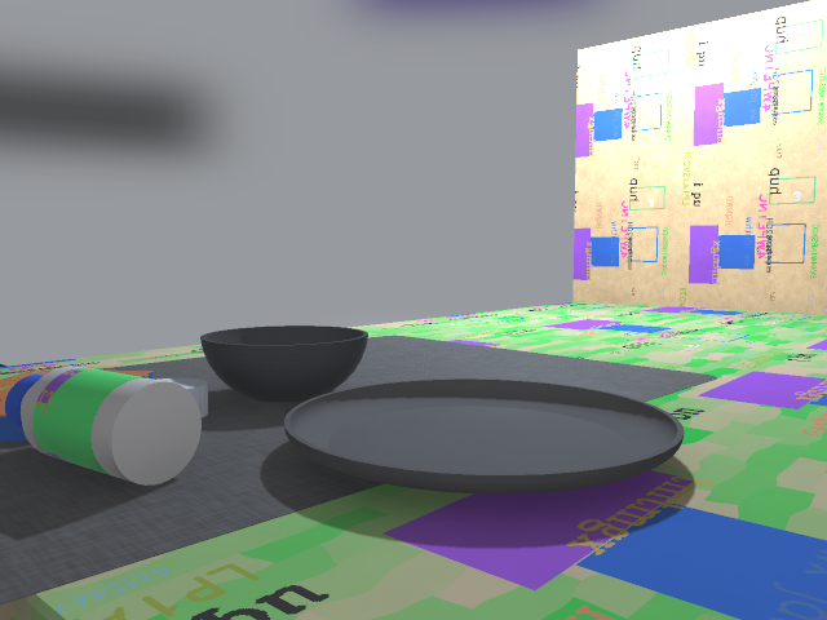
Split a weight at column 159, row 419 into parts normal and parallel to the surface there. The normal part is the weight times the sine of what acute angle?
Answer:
0 degrees.
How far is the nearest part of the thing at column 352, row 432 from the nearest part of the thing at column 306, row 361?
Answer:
1.2 inches.
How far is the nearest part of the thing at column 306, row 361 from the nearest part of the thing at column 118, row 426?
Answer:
3.6 inches.
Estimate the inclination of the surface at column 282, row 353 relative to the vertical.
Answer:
10 degrees.
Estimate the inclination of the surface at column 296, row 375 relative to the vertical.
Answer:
30 degrees.
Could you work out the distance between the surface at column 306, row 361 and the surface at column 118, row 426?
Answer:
6.5 inches.
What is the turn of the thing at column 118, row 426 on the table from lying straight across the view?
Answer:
35 degrees.
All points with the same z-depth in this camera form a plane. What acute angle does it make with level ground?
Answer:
85 degrees.
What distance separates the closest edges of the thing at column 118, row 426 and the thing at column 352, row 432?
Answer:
1.5 inches.
